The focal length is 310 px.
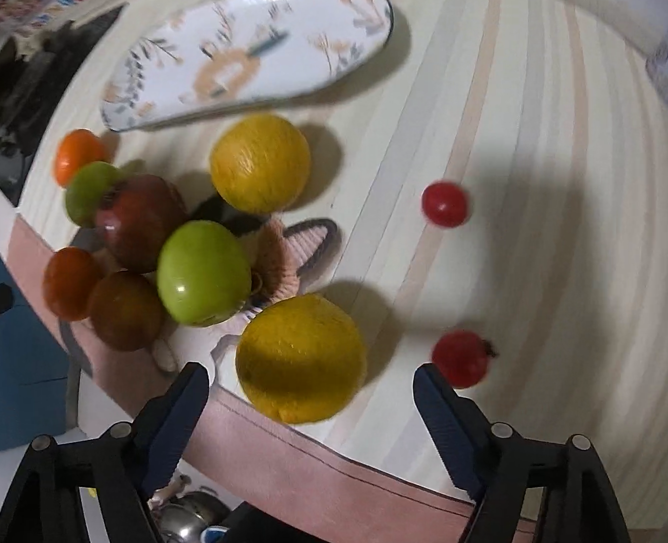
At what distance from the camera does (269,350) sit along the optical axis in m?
0.128

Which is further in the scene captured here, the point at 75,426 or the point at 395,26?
the point at 75,426

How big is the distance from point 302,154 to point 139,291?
13.2 cm

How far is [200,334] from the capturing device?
7.65 inches

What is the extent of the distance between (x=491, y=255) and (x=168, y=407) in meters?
0.174

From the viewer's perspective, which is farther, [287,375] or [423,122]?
[423,122]

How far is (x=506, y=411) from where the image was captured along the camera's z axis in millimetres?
153

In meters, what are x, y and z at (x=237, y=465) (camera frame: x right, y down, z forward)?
(-0.066, 0.137, 0.181)

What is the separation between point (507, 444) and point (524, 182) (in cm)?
16.1

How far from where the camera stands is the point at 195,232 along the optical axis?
0.153 m

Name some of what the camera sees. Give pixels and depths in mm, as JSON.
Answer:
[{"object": "small red cherry tomato", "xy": [461, 358], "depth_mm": 141}, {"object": "patterned plate", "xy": [252, 50], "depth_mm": 203}, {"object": "large yellow citrus fruit", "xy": [301, 358], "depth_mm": 125}]

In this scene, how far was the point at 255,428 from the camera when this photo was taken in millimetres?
181

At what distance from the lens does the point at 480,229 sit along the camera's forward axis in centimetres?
16.7

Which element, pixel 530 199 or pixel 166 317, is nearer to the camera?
pixel 530 199

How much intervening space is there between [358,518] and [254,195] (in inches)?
8.48

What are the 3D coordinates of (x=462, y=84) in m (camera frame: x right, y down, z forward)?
(0.093, -0.132, 0.176)

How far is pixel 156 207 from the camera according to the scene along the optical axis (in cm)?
15.8

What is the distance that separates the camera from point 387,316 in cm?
17.3
